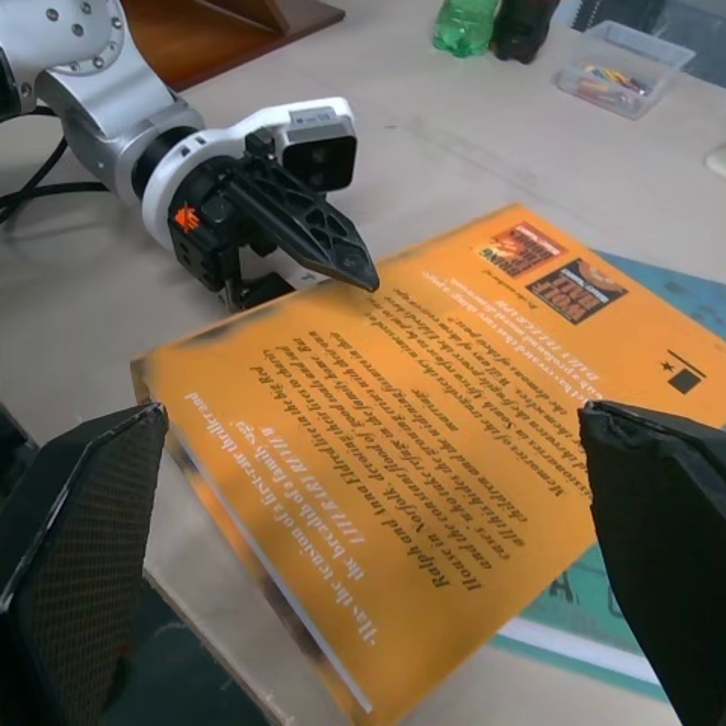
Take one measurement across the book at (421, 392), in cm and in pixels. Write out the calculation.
Physical size ≈ 15.4 cm
Edges: (325, 284), (572, 561)
Size in the image = √((572 - 325)² + (561 - 284)²) = 371 px
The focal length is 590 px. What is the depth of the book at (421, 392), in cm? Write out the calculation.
Depth = focal length · physical size / size in the image = 590 · 15.4 / 371 = 24.5 cm
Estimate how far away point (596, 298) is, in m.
0.29
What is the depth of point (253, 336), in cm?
25.5
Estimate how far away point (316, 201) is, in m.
0.26
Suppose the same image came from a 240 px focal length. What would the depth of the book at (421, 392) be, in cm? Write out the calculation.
Depth = focal length · physical size / size in the image = 240 · 15.4 / 371 = 10.0 cm
